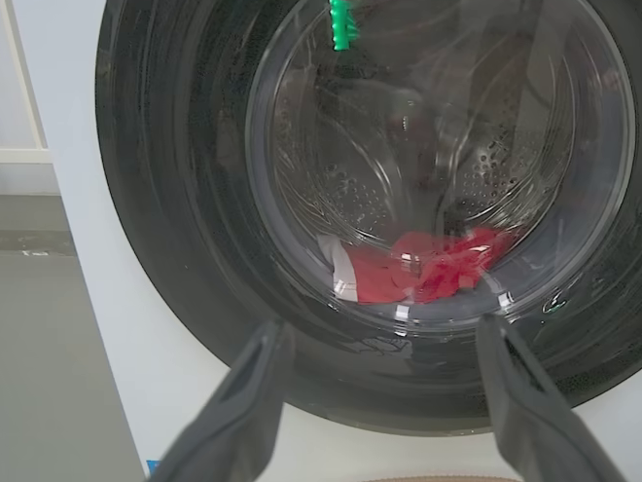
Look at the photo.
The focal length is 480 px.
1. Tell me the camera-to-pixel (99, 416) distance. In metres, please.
Estimated at 0.724 m.
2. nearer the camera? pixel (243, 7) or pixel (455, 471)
It's pixel (243, 7).
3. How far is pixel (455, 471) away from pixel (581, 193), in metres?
roughly 0.317 m
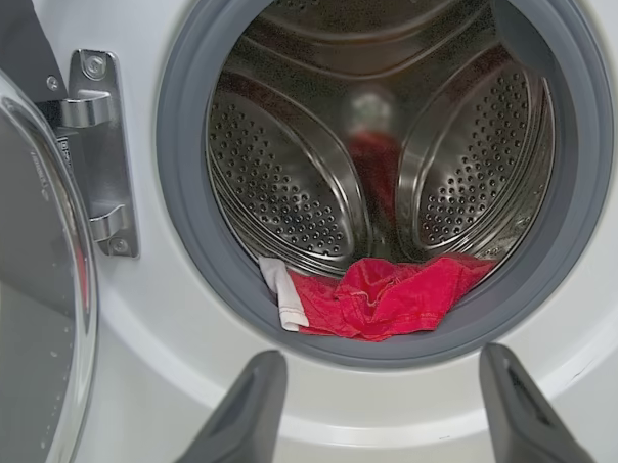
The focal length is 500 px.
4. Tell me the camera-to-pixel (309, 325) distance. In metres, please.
Estimated at 0.388 m.
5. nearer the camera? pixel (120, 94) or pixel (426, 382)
It's pixel (120, 94).
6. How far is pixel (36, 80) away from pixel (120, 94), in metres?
roughly 0.057 m
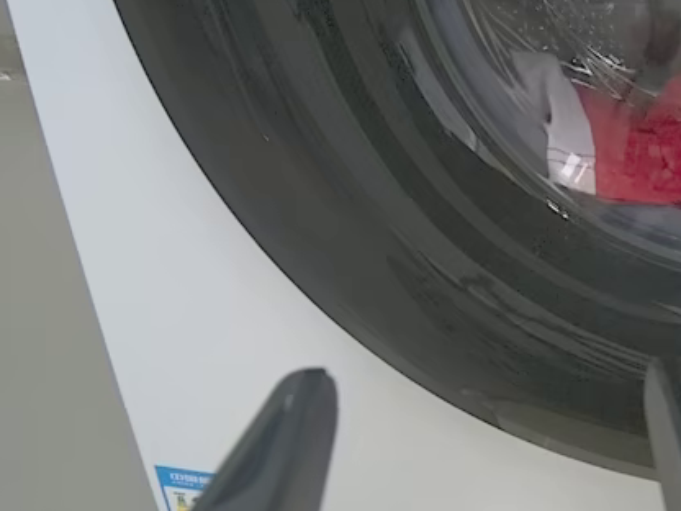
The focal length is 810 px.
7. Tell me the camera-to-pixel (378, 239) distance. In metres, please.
Estimated at 0.300 m.
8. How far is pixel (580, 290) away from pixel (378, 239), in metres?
roughly 0.081 m
